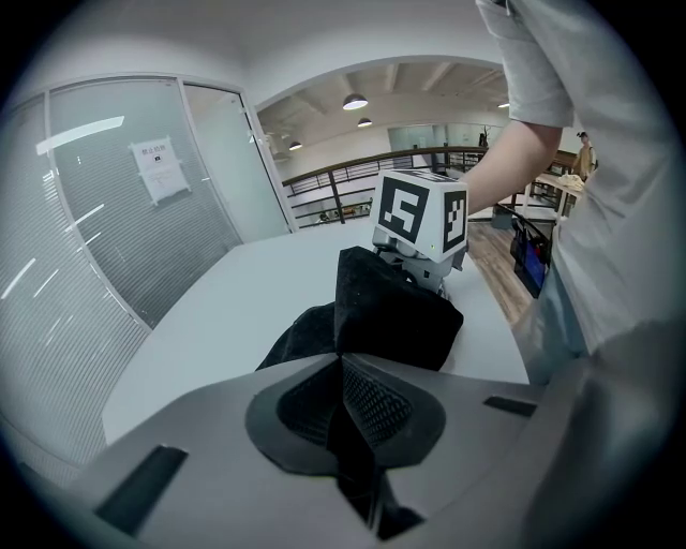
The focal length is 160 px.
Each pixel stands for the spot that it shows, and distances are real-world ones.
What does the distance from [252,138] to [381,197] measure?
233.5 centimetres

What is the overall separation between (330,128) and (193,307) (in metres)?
5.041

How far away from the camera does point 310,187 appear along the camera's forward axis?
90.06 inches

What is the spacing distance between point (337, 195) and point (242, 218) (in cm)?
122.1

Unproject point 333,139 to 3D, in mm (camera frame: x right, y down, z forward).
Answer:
(-146, -3775, 3703)

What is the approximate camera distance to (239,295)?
40.4 cm

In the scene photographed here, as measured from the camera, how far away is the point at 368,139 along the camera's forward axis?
143.56 inches

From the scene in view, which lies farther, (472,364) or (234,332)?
(234,332)

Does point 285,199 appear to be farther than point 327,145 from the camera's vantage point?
No

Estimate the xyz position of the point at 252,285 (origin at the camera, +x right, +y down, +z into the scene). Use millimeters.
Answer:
(-247, 31, 424)

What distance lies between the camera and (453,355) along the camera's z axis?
0.567ft

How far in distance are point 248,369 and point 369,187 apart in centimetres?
270.2

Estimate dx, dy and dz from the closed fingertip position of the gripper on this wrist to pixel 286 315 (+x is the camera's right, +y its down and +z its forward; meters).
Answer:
(-0.112, 0.028, 0.195)

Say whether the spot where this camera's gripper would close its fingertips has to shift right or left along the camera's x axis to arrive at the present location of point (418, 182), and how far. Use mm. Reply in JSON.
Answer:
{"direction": "right", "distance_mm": 58}

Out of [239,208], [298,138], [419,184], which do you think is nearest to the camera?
[419,184]

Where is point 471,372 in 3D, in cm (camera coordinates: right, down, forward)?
(16.4, 12.2, 14.8)

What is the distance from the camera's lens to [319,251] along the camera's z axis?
0.475 m

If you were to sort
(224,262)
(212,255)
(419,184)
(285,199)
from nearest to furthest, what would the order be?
1. (419,184)
2. (224,262)
3. (212,255)
4. (285,199)

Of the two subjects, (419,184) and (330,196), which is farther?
(330,196)

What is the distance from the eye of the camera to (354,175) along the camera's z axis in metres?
2.314

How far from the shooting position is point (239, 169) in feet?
4.450

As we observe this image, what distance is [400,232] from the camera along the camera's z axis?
0.154 m

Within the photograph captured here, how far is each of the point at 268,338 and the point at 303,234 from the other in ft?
1.491

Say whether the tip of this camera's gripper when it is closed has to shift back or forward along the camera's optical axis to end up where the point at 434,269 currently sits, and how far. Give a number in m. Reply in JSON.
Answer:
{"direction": "forward", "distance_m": 0.052}

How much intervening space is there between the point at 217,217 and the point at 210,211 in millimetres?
74

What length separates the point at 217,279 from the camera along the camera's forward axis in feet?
1.753

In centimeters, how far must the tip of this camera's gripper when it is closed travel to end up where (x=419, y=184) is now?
14.0
